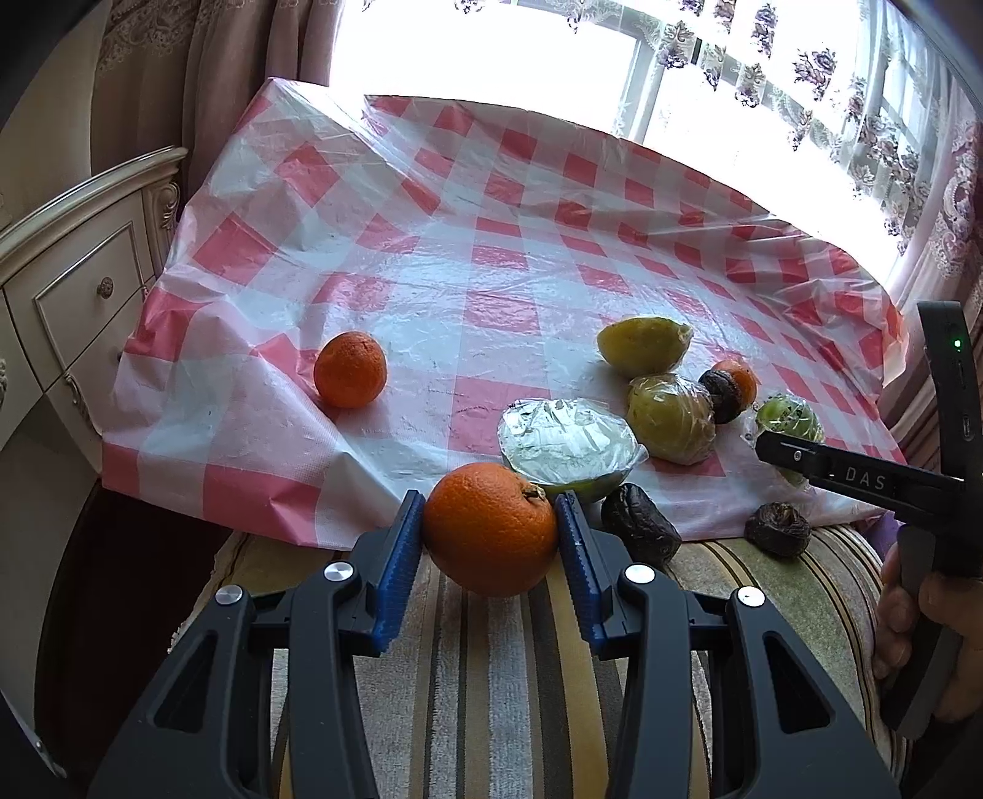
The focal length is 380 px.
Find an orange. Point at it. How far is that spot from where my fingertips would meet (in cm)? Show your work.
Where the fingertips would meet: pixel (492, 506), depth ≈ 13.1 cm
Orange: pixel (489, 525), depth ≈ 10.1 cm
Forward = object depth - fingertip depth = 10.1 - 13.1 = -3.0 cm
Right of the fingertips ≈ -0.1 cm
Down from the fingertips ≈ -0.2 cm
Distance = √(forward² + right² + down²) = √((-3.0)² + (-0.1)² + (-0.2)²) = 3.0 cm
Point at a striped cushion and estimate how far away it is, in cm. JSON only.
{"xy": [489, 697], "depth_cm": 9.2}
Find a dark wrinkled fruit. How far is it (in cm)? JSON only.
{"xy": [630, 514], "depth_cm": 13.7}
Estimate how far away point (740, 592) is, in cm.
6.2
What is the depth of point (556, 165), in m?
0.53
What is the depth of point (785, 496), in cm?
19.6
